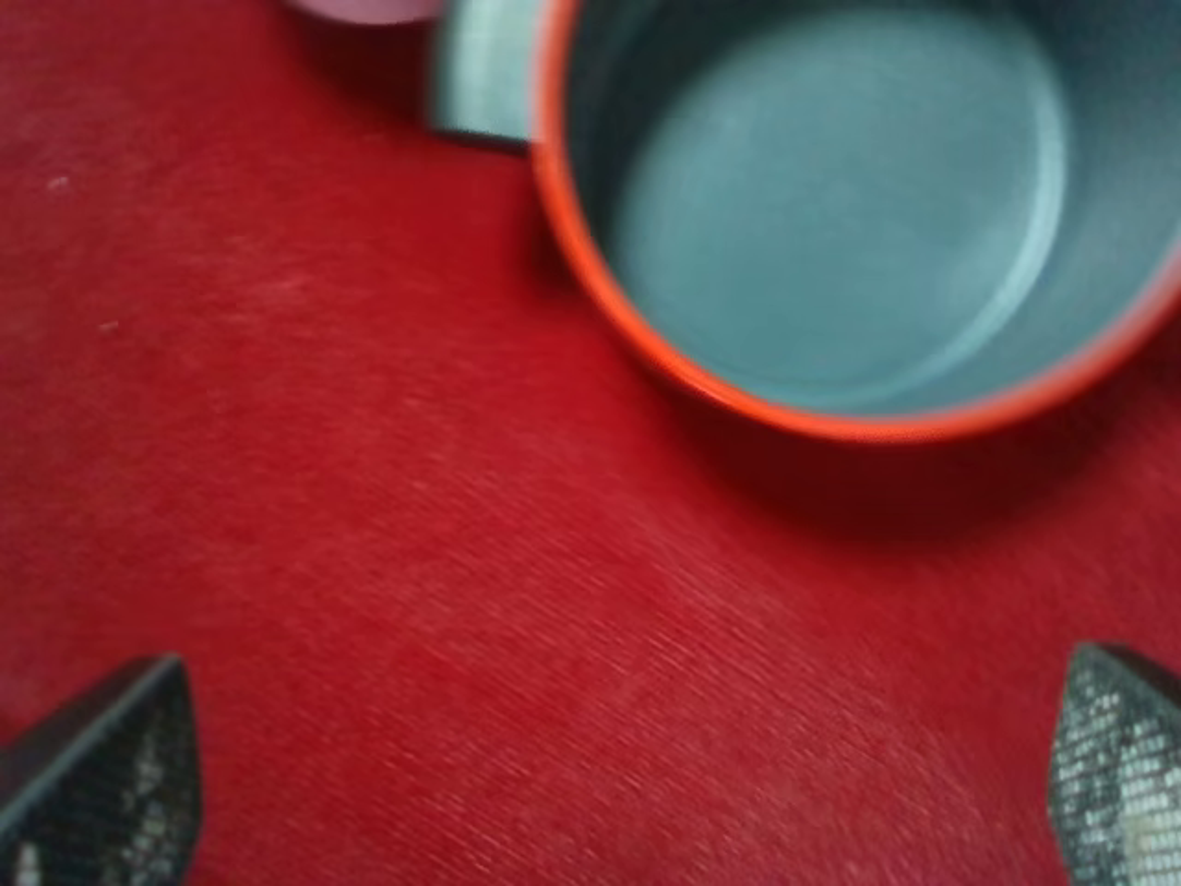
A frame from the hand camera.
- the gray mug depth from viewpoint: 29.8 centimeters
